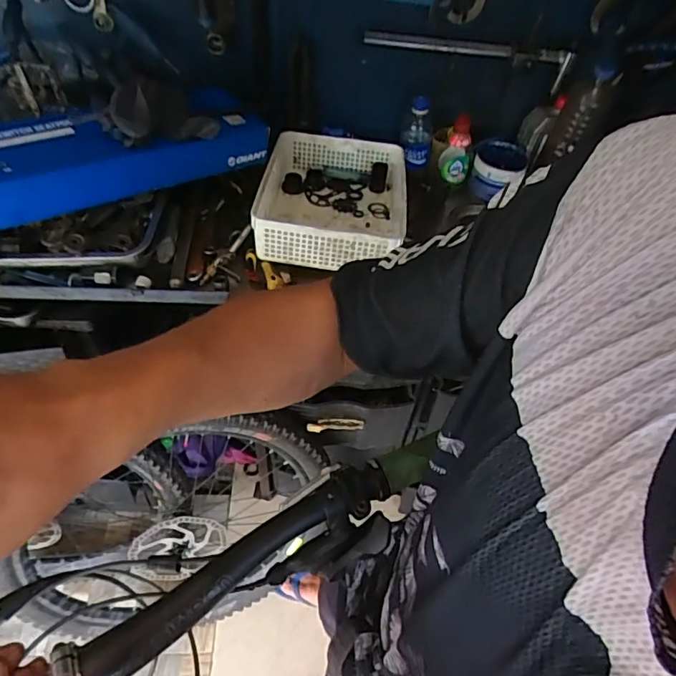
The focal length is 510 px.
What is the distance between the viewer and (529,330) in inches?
10.11

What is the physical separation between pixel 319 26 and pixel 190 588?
0.924m

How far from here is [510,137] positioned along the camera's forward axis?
1078 mm

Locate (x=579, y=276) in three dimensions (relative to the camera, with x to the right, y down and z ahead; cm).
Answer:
(11.3, -2.9, 23.5)

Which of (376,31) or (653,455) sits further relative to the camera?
(376,31)

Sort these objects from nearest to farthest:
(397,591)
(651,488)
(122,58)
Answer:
(651,488)
(397,591)
(122,58)

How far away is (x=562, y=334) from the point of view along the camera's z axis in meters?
0.238

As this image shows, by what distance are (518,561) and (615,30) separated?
1.008m

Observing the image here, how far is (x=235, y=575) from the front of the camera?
1.208 ft

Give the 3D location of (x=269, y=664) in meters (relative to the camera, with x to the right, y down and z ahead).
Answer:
(-0.165, 0.787, 1.217)

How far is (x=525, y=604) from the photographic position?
9.53 inches

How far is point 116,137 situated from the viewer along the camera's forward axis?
0.753m

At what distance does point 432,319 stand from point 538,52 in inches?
33.22

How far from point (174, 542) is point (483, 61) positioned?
1094mm

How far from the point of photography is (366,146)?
995 mm

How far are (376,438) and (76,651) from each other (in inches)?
33.32

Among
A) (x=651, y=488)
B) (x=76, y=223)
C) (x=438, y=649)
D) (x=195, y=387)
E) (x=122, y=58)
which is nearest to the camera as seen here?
(x=651, y=488)

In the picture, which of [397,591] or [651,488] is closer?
[651,488]

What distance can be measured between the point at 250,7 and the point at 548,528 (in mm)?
977

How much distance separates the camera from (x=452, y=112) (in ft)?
3.200

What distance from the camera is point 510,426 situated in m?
0.255

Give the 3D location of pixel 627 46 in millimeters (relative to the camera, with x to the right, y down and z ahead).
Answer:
(513, -517, 895)
